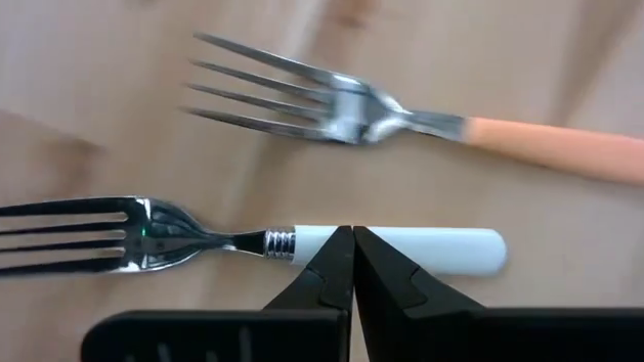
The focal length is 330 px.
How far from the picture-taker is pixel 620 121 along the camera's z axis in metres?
0.143

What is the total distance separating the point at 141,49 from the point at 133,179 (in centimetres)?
4.0

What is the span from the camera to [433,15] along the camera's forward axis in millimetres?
119

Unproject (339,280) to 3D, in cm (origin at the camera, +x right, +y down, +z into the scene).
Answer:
(0.4, 2.1, 6.8)

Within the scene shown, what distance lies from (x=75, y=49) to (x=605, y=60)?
19.6 cm

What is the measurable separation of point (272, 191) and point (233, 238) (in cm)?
2.0

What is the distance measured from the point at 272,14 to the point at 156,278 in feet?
0.308

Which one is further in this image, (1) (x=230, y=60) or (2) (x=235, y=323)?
(1) (x=230, y=60)

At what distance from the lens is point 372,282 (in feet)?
0.252

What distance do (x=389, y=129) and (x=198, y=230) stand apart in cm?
7.5

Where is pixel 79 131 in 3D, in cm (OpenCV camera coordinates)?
(-7.2, -1.5, 9.8)

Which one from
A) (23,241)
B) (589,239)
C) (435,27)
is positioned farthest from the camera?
(589,239)

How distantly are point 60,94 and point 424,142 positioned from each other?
11.8 cm

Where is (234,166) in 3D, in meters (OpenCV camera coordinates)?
(-0.029, -0.005, 0.109)

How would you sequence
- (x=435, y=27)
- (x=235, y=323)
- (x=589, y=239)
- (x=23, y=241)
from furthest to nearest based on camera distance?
(x=589, y=239) → (x=435, y=27) → (x=23, y=241) → (x=235, y=323)

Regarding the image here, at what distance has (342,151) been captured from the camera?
4.61 inches

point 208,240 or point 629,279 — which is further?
point 629,279

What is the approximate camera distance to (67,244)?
0.101 m

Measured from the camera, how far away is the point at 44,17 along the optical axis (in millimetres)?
93

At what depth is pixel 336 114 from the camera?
0.376ft

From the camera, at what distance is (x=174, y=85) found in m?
0.103

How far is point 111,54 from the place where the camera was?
98mm

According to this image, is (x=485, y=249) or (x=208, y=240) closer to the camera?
(x=208, y=240)
